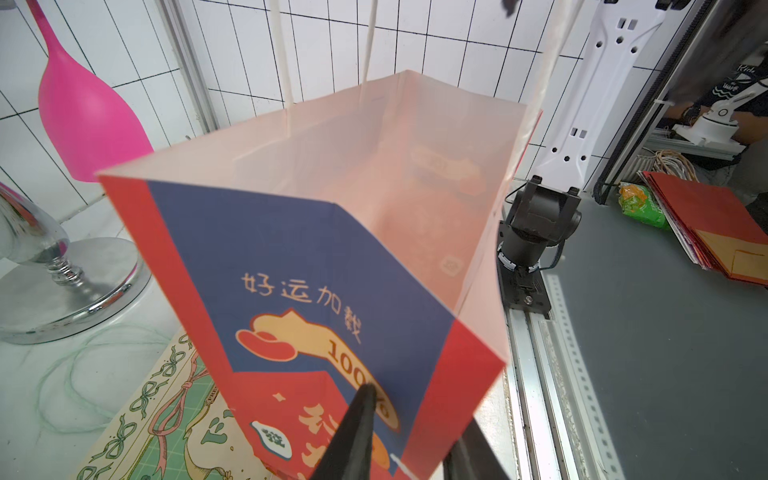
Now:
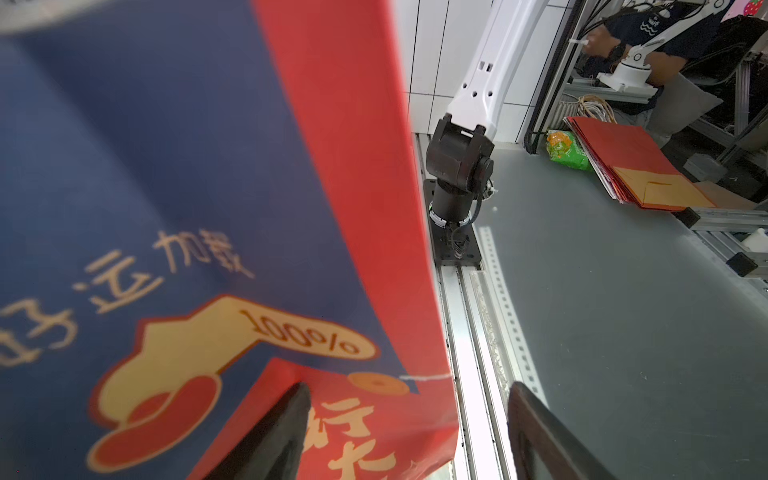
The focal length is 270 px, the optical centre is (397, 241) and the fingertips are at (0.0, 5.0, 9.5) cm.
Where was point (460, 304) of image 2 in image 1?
[529, 351]
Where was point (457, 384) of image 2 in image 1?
[525, 432]
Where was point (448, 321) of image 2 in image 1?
[516, 366]
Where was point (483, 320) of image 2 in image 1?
[553, 371]
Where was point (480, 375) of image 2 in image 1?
[551, 428]
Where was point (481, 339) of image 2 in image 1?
[551, 390]
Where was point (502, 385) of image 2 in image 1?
[575, 443]
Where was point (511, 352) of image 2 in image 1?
[583, 409]
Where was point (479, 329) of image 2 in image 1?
[549, 380]
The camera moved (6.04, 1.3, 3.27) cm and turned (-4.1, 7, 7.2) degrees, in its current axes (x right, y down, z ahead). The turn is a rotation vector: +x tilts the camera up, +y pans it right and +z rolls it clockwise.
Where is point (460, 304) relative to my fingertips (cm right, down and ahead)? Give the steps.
In image 1: (529, 351)
Lens distortion: small
Without the rotation = (529, 351) rotated by (4.1, -7, -7.2) degrees = (498, 310)
Parallax in x = 498 - 460 = 38 px
Pixels from centre = 498 - 397 = 101 px
Depth = (focal length * move right - pixels from centre * move ahead) / parallax = (270 * 6.04 - 101 * 3.27) / 38 = (1630.8 - 330.27) / 38 = 1300.53 / 38 = 34.2 cm
Right of the camera ≈ 7.9 cm
Down from the camera ≈ 7.5 cm
Offset = (right, down, depth) - fingertips = (7.9, 7.5, 34.2) - (0.0, 5.0, 9.5) = (7.9, 2.5, 24.7) cm
Between the fingers? no
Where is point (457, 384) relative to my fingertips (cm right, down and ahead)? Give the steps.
In image 1: (525, 432)
Lens distortion: small
Without the rotation = (525, 432) rotated by (4.1, -7, -7.2) degrees = (501, 382)
Parallax in x = 501 - 457 = 44 px
Pixels from centre = 501 - 397 = 104 px
Depth = (focal length * move right - pixels from centre * move ahead) / parallax = (270 * 6.04 - 104 * 3.27) / 44 = (1630.8 - 340.08) / 44 = 1290.72 / 44 = 29.3 cm
Right of the camera ≈ 6.4 cm
Down from the camera ≈ 14.6 cm
Offset = (right, down, depth) - fingertips = (6.4, 14.6, 29.3) - (0.0, 5.0, 9.5) = (6.4, 9.6, 19.8) cm
Between the fingers? no
